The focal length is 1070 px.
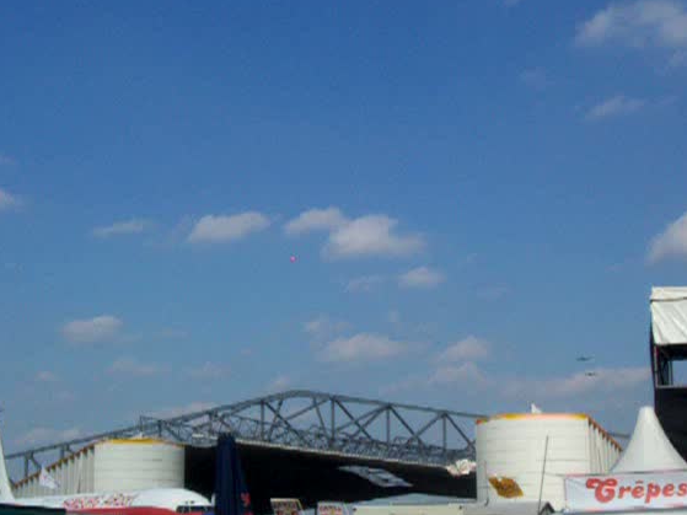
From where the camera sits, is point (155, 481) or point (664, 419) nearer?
point (664, 419)

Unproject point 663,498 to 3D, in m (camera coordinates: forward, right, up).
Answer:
(23.42, 7.05, -5.31)

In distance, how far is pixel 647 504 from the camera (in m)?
23.5

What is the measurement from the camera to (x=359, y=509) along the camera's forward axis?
2338 cm

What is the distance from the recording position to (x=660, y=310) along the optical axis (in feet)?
166

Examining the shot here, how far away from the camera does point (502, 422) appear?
176 feet

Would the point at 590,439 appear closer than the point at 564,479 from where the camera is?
No

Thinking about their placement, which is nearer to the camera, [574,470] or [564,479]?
[564,479]

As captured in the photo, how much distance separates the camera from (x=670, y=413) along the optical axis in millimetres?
52035

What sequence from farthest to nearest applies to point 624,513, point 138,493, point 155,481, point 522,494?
point 155,481 → point 522,494 → point 138,493 → point 624,513

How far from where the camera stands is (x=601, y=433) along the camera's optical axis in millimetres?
58565

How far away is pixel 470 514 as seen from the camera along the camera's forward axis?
83.1ft

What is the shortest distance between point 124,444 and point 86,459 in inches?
178

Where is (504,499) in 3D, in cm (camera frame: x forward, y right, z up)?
(5243, 794, -1194)

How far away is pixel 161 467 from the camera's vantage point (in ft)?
220

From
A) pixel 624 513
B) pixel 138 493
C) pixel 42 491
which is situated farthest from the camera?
pixel 42 491

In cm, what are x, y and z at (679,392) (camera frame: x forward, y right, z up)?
(5169, 1632, -658)

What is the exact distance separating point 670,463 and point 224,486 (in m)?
15.9

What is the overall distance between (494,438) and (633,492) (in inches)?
1193

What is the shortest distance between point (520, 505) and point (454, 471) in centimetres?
2896

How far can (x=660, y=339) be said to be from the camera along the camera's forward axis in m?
50.2

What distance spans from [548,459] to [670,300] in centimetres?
976

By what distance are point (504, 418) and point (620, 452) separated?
20.6 meters
